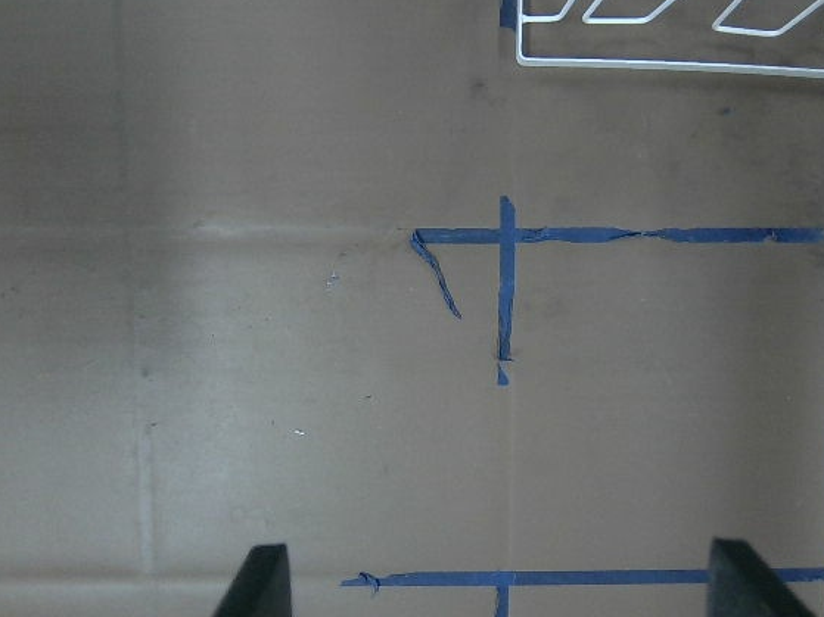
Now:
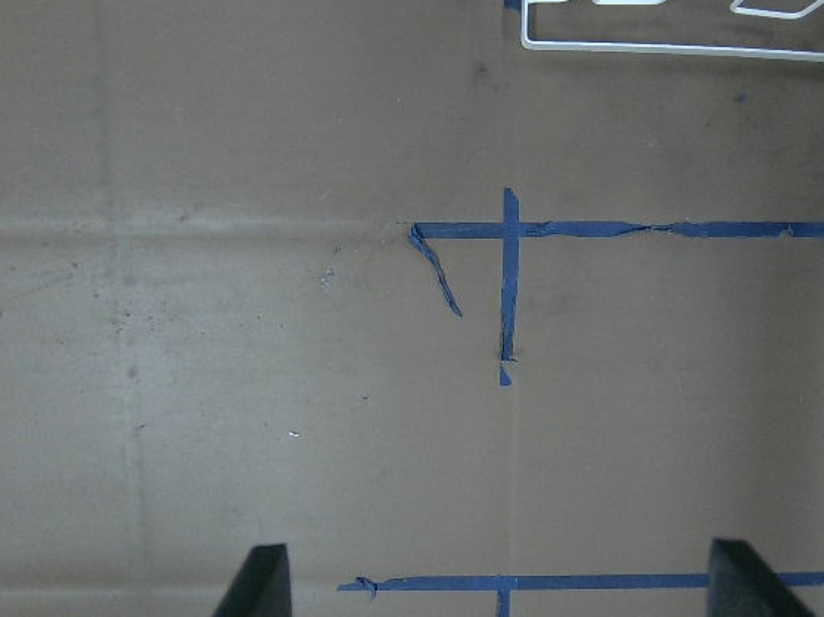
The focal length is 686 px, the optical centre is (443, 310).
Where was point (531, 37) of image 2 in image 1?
[525, 54]
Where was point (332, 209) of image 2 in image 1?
[337, 216]
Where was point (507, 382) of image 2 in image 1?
[505, 381]
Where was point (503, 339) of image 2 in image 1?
[500, 340]
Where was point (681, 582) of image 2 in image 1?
[675, 578]
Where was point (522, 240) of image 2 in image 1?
[518, 246]
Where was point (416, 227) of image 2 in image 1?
[417, 233]
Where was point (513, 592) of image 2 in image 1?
[512, 588]
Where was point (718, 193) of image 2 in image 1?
[704, 201]
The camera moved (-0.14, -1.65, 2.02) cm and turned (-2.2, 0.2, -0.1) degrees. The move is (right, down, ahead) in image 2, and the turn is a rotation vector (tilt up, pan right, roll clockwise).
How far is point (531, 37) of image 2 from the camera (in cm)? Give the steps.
Match in image 1: (525, 54)
Lens distortion: small
Corrected for the turn = (525, 54) rotated by (2.2, -0.2, 0.1) degrees = (524, 24)
Shift in y = 24 - 37 = -13 px
Pixels from centre = 24 - 310 = -286 px
Depth = (focal length * move down - pixels from centre * move ahead) / shift = (686 * (-1.65) - (-286) * 2.02) / (-13) = (-1131.9 - (-577.72)) / (-13) = -554.18 / (-13) = 42.6 cm
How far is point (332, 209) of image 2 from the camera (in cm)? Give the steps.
Match in image 1: (337, 216)
Lens distortion: small
Corrected for the turn = (337, 216) rotated by (2.2, -0.2, 0.1) degrees = (334, 189)
Shift in y = 189 - 209 = -20 px
Pixels from centre = 189 - 310 = -121 px
Depth = (focal length * move down - pixels from centre * move ahead) / shift = (686 * (-1.65) - (-121) * 2.02) / (-20) = (-1131.9 - (-244.42)) / (-20) = -887.48 / (-20) = 44.4 cm
